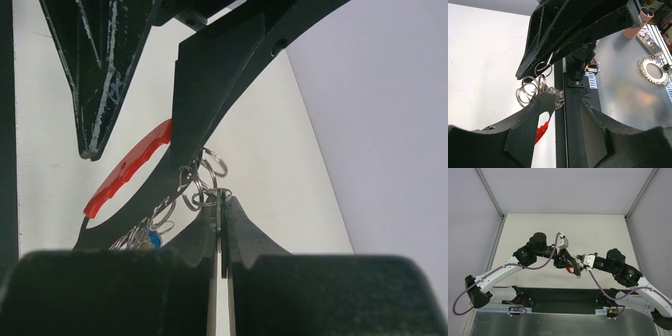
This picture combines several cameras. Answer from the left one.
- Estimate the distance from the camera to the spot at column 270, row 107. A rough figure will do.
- 72 cm
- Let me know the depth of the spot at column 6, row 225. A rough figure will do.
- 33 cm
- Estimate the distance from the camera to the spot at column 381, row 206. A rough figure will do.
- 65 cm
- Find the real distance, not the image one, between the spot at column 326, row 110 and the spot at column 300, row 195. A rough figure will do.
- 27 cm
